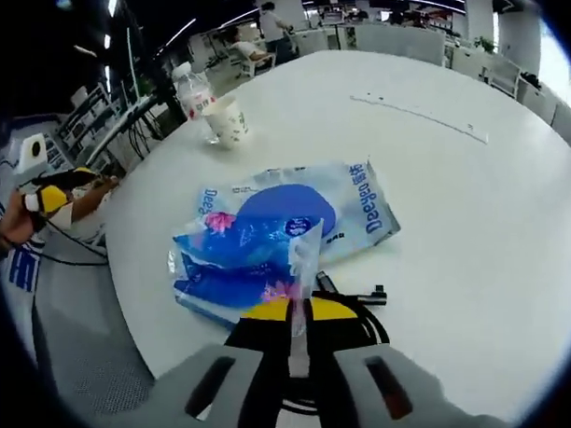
Pixel column 327, row 184 lies at roughly 20.8 centimetres from the camera.
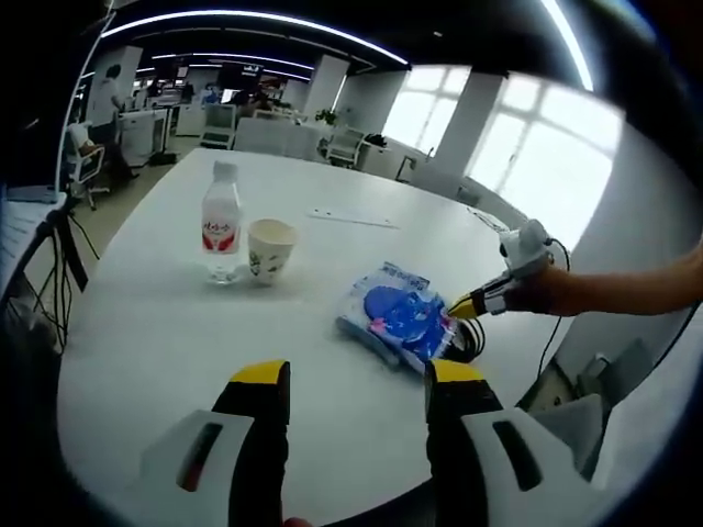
Pixel column 432, row 164 lies at roughly 312.6 centimetres from the camera.
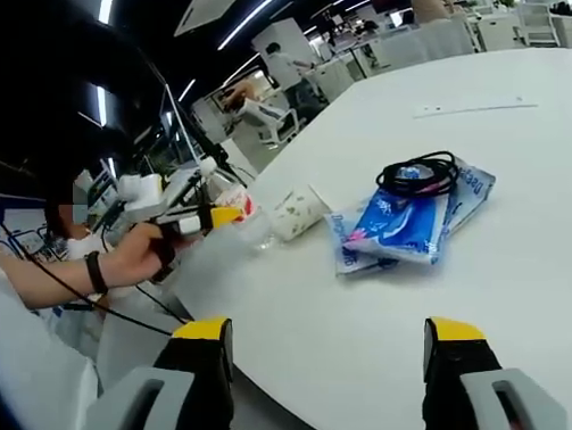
Pixel column 214, row 279 lies at roughly 44.6 centimetres from the camera.
